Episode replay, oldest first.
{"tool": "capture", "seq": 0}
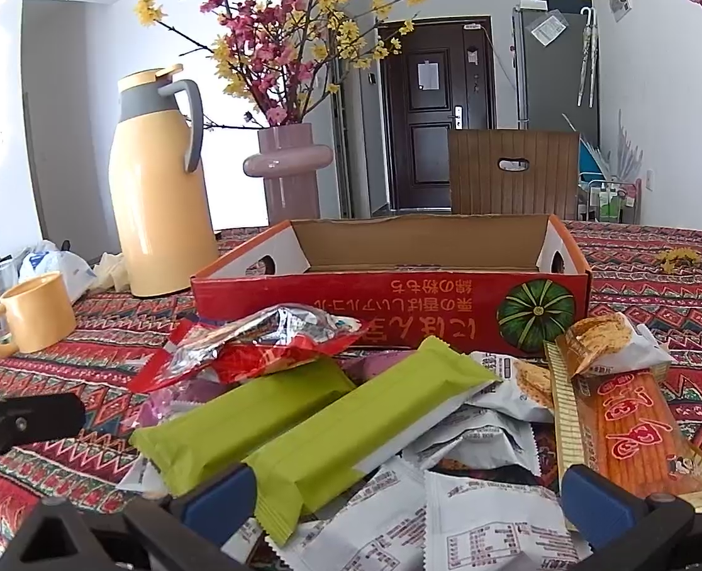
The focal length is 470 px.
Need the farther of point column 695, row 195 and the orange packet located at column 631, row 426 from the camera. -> I'd go with point column 695, row 195.
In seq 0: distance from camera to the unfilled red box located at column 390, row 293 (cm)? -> It's 35 cm away.
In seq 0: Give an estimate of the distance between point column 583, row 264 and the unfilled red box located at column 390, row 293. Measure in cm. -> 15 cm or so.
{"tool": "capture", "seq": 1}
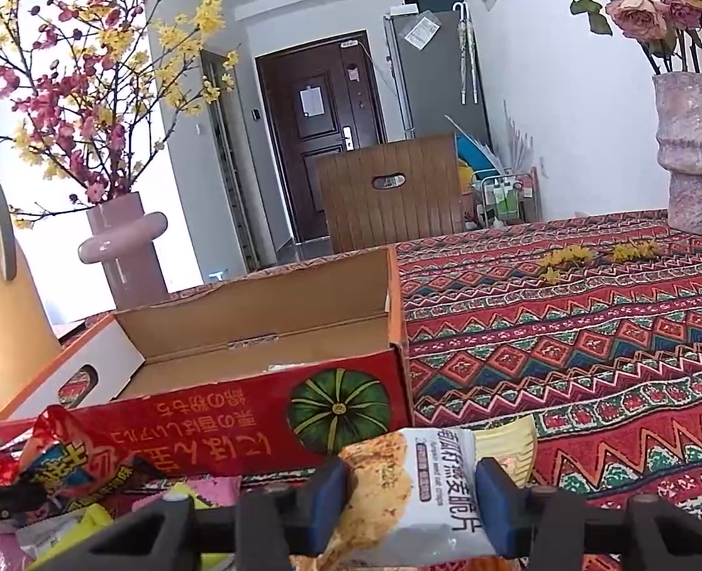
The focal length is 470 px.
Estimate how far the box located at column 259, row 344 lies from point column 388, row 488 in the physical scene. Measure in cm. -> That's roughly 37 cm.
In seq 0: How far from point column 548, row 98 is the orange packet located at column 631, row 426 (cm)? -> It comes to 316 cm.
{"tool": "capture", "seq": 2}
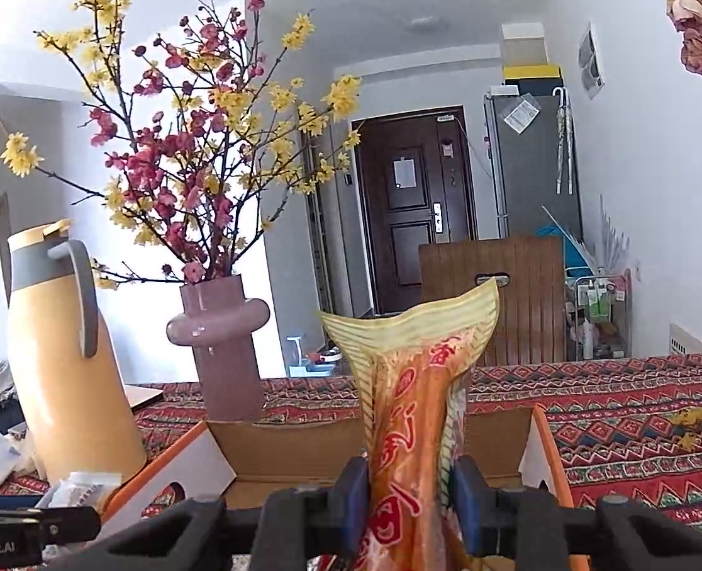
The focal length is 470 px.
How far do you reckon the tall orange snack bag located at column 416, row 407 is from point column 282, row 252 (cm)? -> It comes to 311 cm.
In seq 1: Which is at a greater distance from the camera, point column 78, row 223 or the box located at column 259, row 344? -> Point column 78, row 223.
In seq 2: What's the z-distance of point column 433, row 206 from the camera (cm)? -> It's roughly 477 cm from the lens.
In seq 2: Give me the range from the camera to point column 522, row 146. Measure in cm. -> It's about 286 cm away.
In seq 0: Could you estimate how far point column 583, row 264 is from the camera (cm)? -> Looks like 32 cm.
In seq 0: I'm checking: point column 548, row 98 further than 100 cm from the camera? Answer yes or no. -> yes
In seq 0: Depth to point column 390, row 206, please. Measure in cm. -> 493 cm.
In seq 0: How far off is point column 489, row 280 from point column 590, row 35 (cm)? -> They're about 315 cm apart.
